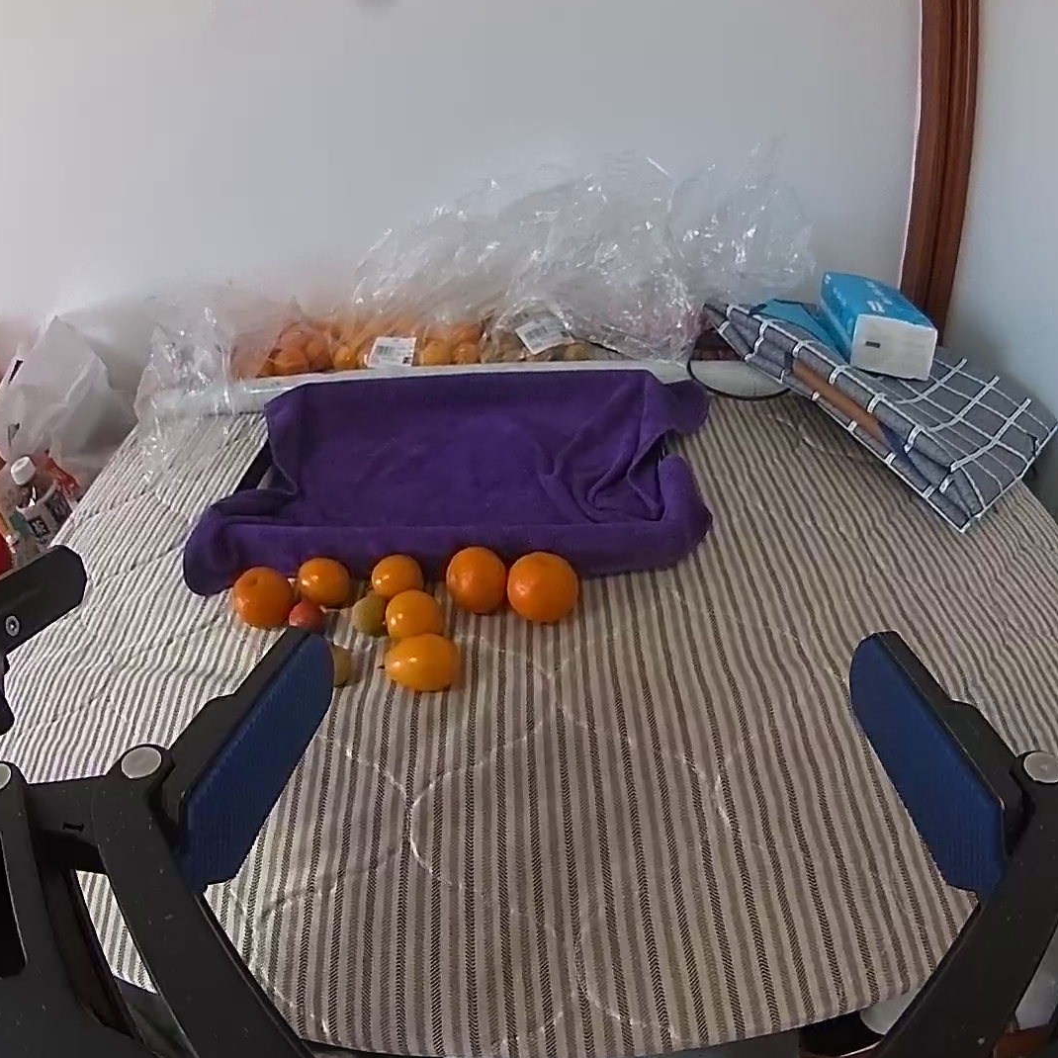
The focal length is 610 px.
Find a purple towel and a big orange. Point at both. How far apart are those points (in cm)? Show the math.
Purple towel: at (556, 461), depth ≈ 47.0 cm
Big orange: at (544, 586), depth ≈ 34.3 cm
Gap across the image ≈ 7.1 cm
Depth gap = 47.0 - 34.3 = 12.7 cm
Distance = √(gap across the image² + depth gap²) = √(7.1² + 12.7²) = 14.5 cm
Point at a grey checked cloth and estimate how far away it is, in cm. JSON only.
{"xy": [962, 434], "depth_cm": 46.9}
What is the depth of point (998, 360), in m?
0.590
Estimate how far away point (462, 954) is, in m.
0.196
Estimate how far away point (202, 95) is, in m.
0.501
